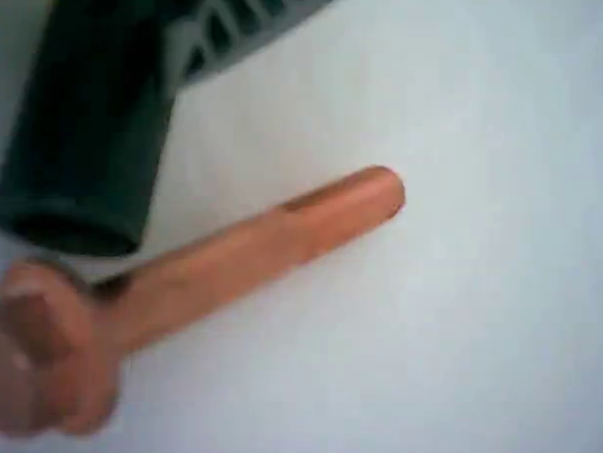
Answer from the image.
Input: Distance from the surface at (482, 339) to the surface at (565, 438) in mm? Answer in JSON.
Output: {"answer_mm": 36}
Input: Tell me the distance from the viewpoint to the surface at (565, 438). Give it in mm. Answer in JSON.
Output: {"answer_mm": 126}
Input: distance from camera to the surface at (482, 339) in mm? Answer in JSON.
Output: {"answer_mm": 131}
